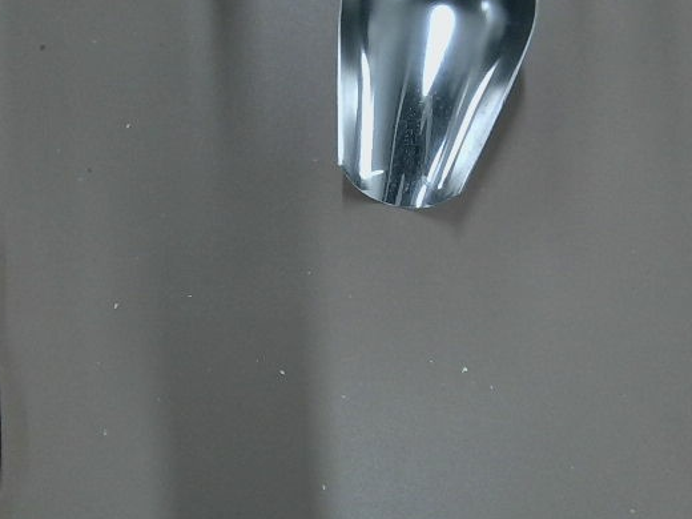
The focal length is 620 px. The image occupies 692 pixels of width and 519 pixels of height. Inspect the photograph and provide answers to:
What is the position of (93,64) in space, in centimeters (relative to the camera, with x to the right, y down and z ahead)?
(-14.5, -11.2, 36.0)

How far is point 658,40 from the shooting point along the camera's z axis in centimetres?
33.7

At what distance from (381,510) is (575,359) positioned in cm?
13.8

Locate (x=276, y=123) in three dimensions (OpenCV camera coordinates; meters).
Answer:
(-0.039, -0.077, 0.352)

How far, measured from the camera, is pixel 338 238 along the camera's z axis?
0.349 metres

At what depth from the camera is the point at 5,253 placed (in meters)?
0.363

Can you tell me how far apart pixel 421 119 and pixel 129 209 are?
173 mm

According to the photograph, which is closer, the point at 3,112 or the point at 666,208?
the point at 666,208

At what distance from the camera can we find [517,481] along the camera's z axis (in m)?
0.339

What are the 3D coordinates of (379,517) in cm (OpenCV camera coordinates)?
(1.9, 14.6, 34.5)

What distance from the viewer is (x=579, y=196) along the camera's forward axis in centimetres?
33.9

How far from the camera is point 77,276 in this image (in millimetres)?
359

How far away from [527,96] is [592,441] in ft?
0.641

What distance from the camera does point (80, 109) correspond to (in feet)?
1.183

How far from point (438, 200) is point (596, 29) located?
131mm

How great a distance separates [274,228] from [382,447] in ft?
0.455

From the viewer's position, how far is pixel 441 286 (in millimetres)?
344

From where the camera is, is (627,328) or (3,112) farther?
(3,112)

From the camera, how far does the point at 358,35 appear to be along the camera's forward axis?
318 millimetres

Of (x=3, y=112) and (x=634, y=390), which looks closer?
(x=634, y=390)

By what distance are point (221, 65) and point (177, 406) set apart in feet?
0.644
